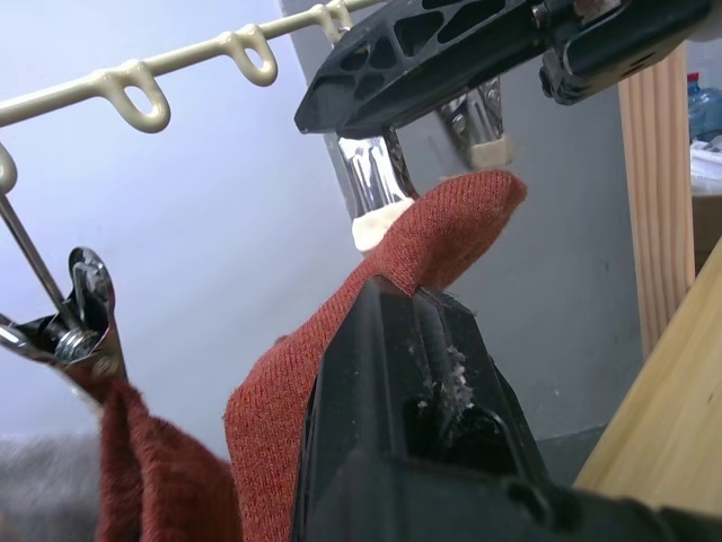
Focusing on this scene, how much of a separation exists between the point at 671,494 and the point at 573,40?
23.8 centimetres

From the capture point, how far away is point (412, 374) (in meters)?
0.065

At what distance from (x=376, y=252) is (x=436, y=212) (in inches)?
0.68

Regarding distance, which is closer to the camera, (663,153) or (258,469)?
(258,469)

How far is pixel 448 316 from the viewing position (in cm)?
7.6

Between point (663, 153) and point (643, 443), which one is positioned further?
point (663, 153)

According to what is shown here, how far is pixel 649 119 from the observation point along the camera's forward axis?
0.371m

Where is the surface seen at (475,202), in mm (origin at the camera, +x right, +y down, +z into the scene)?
(27, -16, 106)

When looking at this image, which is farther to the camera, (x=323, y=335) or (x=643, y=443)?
(x=643, y=443)

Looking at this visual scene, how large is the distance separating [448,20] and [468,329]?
0.084 metres

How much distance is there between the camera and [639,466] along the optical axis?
0.250m

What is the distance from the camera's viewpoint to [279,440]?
0.314 feet

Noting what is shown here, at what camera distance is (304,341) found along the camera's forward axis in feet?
0.334

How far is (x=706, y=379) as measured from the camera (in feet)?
0.872

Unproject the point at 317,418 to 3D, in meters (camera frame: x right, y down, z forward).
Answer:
(-0.007, 0.022, 0.067)

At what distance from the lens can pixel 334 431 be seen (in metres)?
0.063

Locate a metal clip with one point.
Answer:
(370,181)

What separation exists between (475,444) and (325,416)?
0.071 ft
